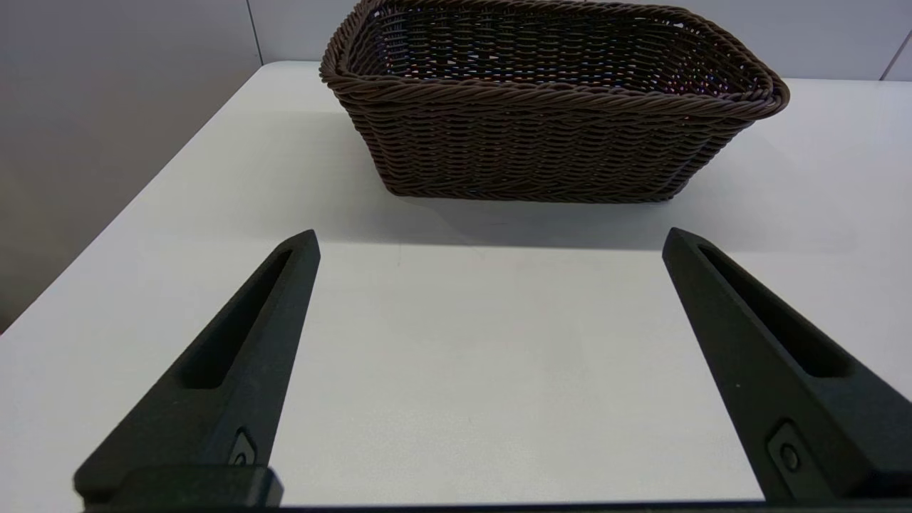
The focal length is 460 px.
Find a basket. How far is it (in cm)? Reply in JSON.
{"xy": [548, 106], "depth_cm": 26.8}
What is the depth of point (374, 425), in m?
0.213
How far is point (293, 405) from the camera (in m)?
0.220
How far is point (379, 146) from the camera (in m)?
0.315
